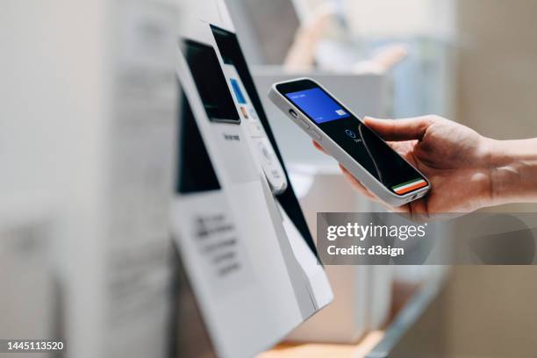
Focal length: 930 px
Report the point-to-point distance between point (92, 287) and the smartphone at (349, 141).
28.1 centimetres
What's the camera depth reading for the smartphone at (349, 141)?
71.8 centimetres
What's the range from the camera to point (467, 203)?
74.3 centimetres
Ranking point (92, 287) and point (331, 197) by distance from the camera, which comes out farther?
Point (331, 197)
